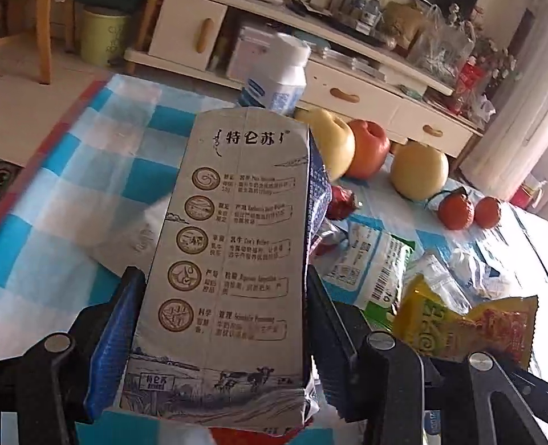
Out of the spot at pixel (x=107, y=283) and the spot at pixel (x=273, y=24), the one further from the camera is the spot at pixel (x=273, y=24).
From the camera's viewpoint, the closer of the spot at pixel (x=182, y=412) and the spot at pixel (x=483, y=330) is the spot at pixel (x=182, y=412).
The spot at pixel (x=163, y=258) appears at a camera distance of 0.105 m.
The camera's distance to the spot at pixel (x=382, y=20) comes out to 1.429 m.
From the viewpoint of this photo, the spot at pixel (x=412, y=221) is 0.427 m away.
The spot at pixel (x=163, y=258) lies at a distance from the spot at pixel (x=483, y=330) of about 0.175 m.
